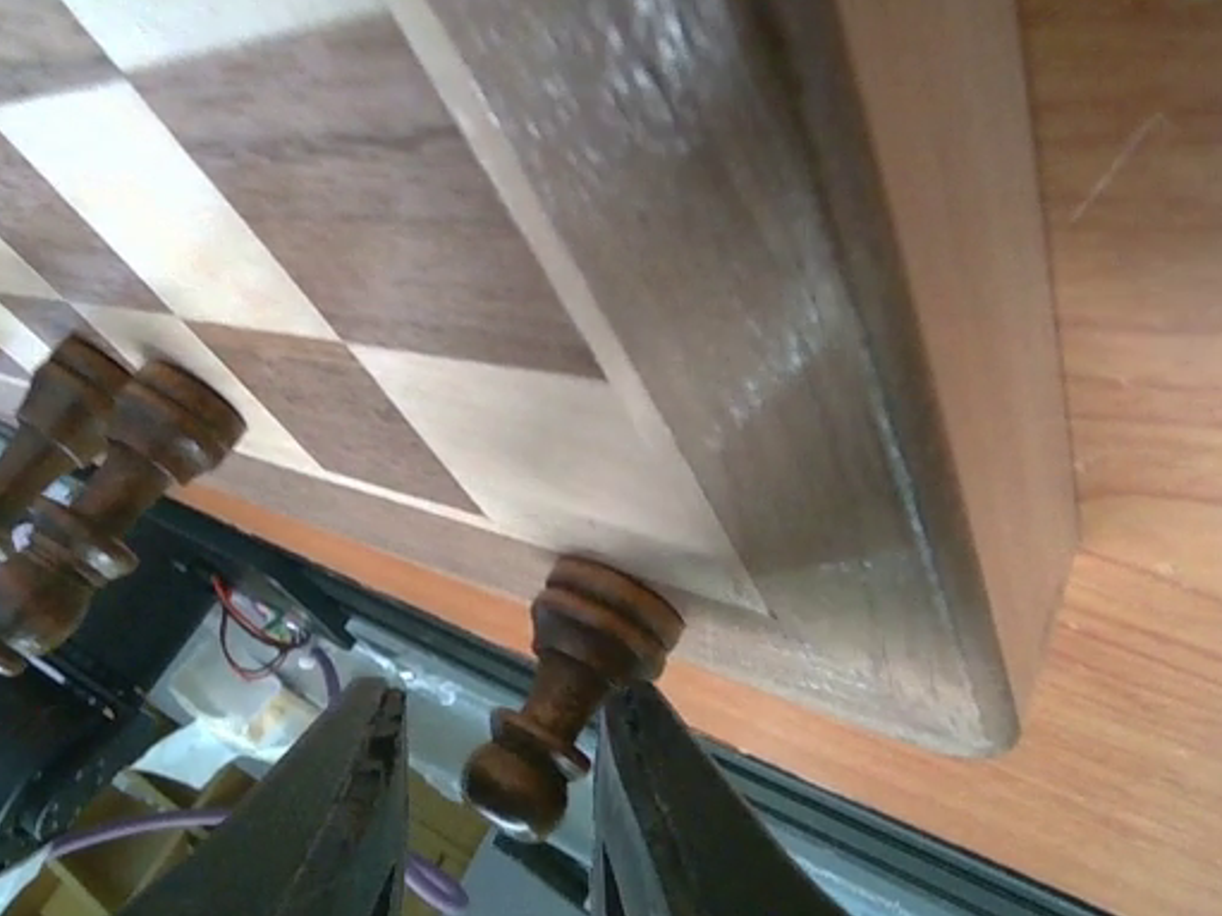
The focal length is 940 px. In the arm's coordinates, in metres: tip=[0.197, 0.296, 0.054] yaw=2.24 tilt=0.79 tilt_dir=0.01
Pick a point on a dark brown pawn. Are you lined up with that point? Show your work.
Dark brown pawn: at (603, 632)
Going straight down, the gripper lands at: (513, 713)
Gap right in the image ≈ 0.004 m
Gap up in the image ≈ 0.003 m
Image right, in the arm's axes = (cos(yaw), sin(yaw)) = (cos(2.24), sin(2.24)) = (-0.620, 0.784)
Image up, in the arm's axes = (-sin(yaw), cos(yaw)) = (-0.784, -0.620)
Move = gap right × image right + gap up × image up = 0.004 × (-0.620, 0.784) + 0.003 × (-0.784, -0.620) = (-0.005, 0.001) m
Goal = tip + move = (0.197, 0.296) + (-0.005, 0.001) = (0.192, 0.297) m
Length of the move = √((-0.005)² + 0.001²) = 0.005 m
Lined up (within 0.02 m)? 0.005 < 0.02, so yes
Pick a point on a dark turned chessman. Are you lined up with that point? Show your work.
Dark turned chessman: at (173, 434)
Going straight down, the gripper lands at: (513, 713)
Gap right in the image ≈ -0.057 m
Gap up in the image ≈ -0.009 m, after correcting for the viewing angle (in raw pixels, the point is above the landing spot)
Image right, in the arm's axes = (cos(yaw), sin(yaw)) = (cos(2.24), sin(2.24)) = (-0.620, 0.784)
Image up, in the arm's axes = (-sin(yaw), cos(yaw)) = (-0.784, -0.620)
Move = gap right × image right + gap up × image up = -0.057 × (-0.620, 0.784) + (-0.009) × (-0.784, -0.620) = (0.042, -0.039) m
Goal = tip + move = (0.197, 0.296) + (0.042, -0.039) = (0.239, 0.257) m
Length of the move = √(0.042² + (-0.039)²) = 0.057 m
Lined up (within 0.02 m)? 0.057 ≥ 0.02, so no
